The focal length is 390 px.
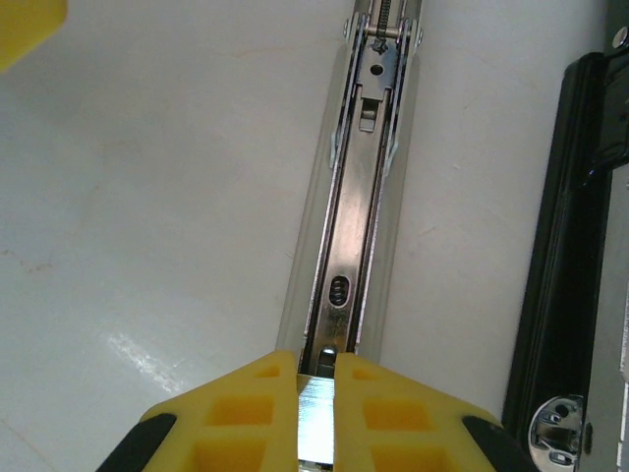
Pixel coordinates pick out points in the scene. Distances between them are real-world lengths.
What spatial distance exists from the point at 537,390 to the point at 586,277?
4.0cm

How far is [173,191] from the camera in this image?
151 millimetres

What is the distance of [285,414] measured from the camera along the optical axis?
0.06 meters

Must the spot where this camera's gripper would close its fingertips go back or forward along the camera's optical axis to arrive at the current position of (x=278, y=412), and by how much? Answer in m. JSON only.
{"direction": "back", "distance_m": 0.029}

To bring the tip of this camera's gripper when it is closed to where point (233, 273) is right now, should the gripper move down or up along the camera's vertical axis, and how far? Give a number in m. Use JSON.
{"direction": "up", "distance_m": 0.019}

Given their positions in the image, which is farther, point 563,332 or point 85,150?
point 85,150

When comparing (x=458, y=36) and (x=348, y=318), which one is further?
(x=458, y=36)

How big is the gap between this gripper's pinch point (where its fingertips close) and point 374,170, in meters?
0.06

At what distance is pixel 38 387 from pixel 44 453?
2.4 centimetres

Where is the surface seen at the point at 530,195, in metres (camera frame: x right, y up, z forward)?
(0.079, 0.015, 0.140)

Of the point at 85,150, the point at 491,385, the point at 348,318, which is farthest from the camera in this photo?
the point at 85,150

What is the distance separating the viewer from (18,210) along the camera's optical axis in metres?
0.16

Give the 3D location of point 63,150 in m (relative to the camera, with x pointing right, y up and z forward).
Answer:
(-0.103, 0.035, 0.158)

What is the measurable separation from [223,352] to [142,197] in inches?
2.69

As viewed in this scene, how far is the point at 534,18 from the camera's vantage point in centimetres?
14.9

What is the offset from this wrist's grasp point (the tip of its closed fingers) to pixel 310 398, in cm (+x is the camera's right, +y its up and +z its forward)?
(-0.2, -1.1, 1.2)

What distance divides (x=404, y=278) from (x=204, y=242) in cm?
7.6

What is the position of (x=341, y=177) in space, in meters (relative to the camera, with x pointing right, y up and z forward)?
(0.009, 0.018, 0.118)

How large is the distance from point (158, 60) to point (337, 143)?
0.305ft

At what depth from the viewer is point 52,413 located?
143 mm

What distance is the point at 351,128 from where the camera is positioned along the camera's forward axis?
0.12 metres

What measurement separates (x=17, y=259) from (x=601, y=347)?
20.7cm

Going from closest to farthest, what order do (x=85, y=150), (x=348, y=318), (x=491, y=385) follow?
(x=348, y=318) → (x=491, y=385) → (x=85, y=150)

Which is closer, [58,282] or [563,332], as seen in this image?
[563,332]

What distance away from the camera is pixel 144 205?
0.497 ft

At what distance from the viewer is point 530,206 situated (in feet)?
0.46

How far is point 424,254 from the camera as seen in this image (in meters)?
0.14
